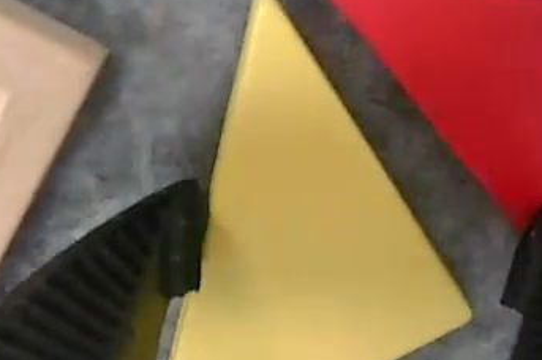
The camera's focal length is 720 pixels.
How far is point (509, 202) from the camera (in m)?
0.117
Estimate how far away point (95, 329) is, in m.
0.090
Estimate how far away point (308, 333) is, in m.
0.121
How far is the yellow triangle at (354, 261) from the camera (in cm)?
12.0
